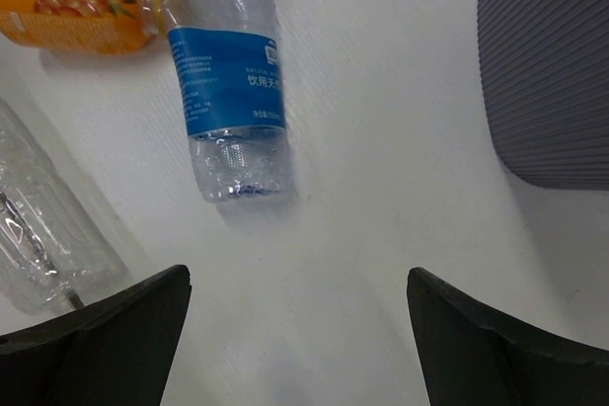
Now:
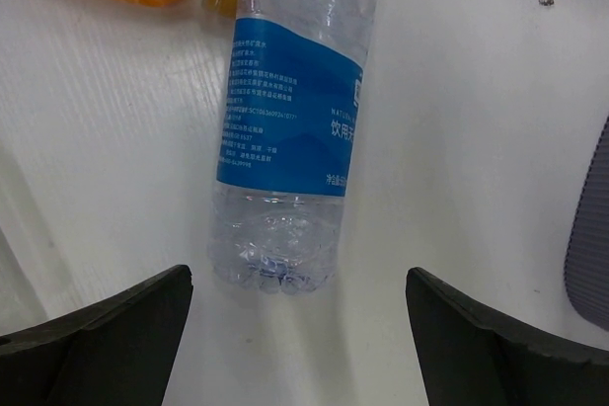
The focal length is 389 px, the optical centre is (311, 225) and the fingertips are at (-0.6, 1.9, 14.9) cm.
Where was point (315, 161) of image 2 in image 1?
[240, 104]
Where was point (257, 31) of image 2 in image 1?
[178, 35]
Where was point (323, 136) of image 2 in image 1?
[243, 87]
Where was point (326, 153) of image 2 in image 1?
[248, 97]
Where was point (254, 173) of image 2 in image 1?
[201, 122]
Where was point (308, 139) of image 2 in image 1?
[231, 91]
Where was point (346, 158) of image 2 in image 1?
[272, 100]
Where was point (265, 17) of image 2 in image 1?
[181, 26]
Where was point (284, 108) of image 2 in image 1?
[207, 75]
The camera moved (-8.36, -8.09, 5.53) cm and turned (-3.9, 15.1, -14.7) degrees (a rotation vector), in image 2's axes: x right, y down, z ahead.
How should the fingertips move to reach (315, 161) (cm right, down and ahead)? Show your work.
In image 1: (240, 104)
Lens distortion: small
With the camera's turn undone = (240, 104) rotated by (3.9, -15.1, 14.7) degrees = (165, 34)
Parallax in x = 165 − 315 = -150 px
Pixels from centre = 165 − 311 = -146 px
Depth = (focal length × move right − pixels from centre × move ahead) / parallax = (389 × (-8.36) − (-146) × 5.53) / (-150) = (-3252.04 − (-807.38)) / (-150) = -2444.66 / (-150) = 16.3 cm
Right of the camera = (x − centre x) × depth / focal length = (315 − 311) × 16.3 / 389 = 0.2 cm
Down from the camera = (y − centre y) × depth / focal length = (161 − 225) × 16.3 / 389 = -2.7 cm
From the fingertips = (right, down, depth) − fingertips = (0.2, -2.7, 16.3) − (-0.6, 1.9, 14.9) = (0.8, -4.6, 1.4) cm
Between the fingers? no
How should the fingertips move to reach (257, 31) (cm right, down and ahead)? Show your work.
In image 1: (178, 35)
Lens distortion: small
With the camera's turn undone = (178, 35) rotated by (3.9, -15.1, 14.7) degrees = (111, -72)
Parallax in x = 111 − 257 = -146 px
Pixels from centre = 111 − 311 = -200 px
Depth = (focal length × move right − pixels from centre × move ahead) / parallax = (389 × (-8.36) − (-200) × 5.53) / (-146) = (-3252.04 − (-1106)) / (-146) = -2146.04 / (-146) = 14.7 cm
Right of the camera = (x − centre x) × depth / focal length = (257 − 311) × 14.7 / 389 = -2.0 cm
Down from the camera = (y − centre y) × depth / focal length = (31 − 225) × 14.7 / 389 = -7.3 cm
From the fingertips = (right, down, depth) − fingertips = (-2.0, -7.3, 14.7) − (-0.6, 1.9, 14.9) = (-1.4, -9.2, -0.2) cm
Between the fingers? no
